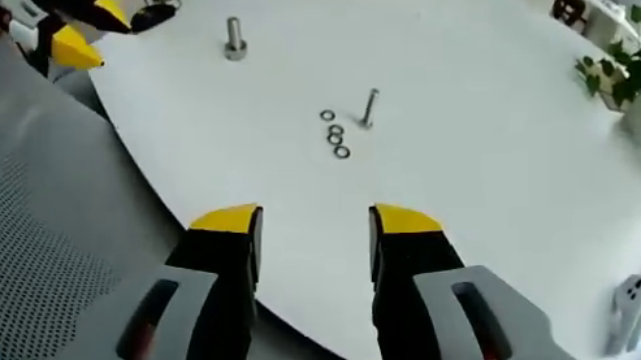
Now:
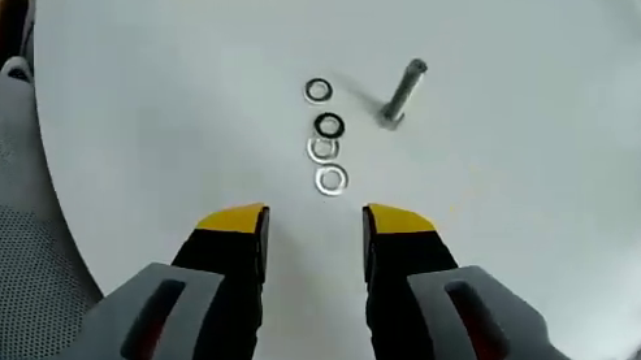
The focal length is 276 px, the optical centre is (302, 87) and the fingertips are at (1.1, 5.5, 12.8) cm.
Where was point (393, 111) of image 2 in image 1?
[367, 118]
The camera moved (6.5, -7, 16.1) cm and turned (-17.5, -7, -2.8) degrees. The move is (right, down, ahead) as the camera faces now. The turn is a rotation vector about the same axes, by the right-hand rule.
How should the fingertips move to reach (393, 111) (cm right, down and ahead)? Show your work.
Match in image 1: (367, 118)
Lens distortion: small
Corrected for the turn = (367, 118) rotated by (17.5, 7, 2.8) degrees = (405, 37)
Disparity in y = 37 - 111 = -74 px
Pixels from centre = 37 - 87 = -50 px
Depth = (focal length · move down - pixels from centre · move ahead) / disparity = (276 · (-7) - (-50) · 16.1) / (-74) = (-1932 - (-805)) / (-74) = -1127 / (-74) = 15.2 cm
Right of the camera ≈ 5.2 cm
Down from the camera ≈ 1.3 cm
Offset = (right, down, depth) - fingertips = (5.2, 1.3, 15.2) - (1.1, 5.5, 12.8) = (4.1, -4.2, 2.4) cm
If I closed now, would that point be between the fingertips? no
